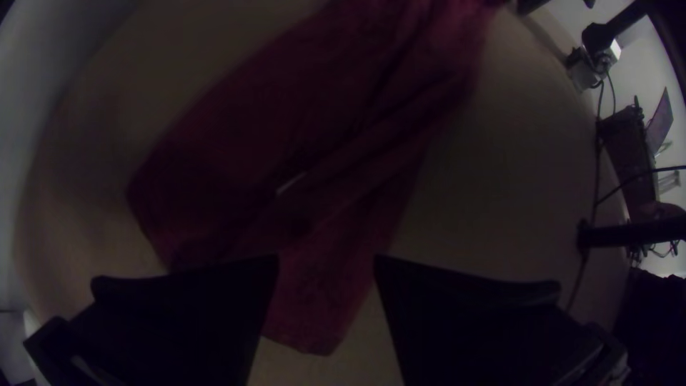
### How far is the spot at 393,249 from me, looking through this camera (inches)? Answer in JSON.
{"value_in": 7.1}

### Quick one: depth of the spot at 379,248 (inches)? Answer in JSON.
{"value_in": 6.9}

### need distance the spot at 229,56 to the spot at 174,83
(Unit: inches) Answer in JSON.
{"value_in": 2.4}

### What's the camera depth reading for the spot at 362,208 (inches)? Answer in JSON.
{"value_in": 6.9}

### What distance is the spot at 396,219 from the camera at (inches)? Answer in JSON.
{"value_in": 7.2}

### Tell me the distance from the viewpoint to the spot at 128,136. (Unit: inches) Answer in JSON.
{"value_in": 7.1}

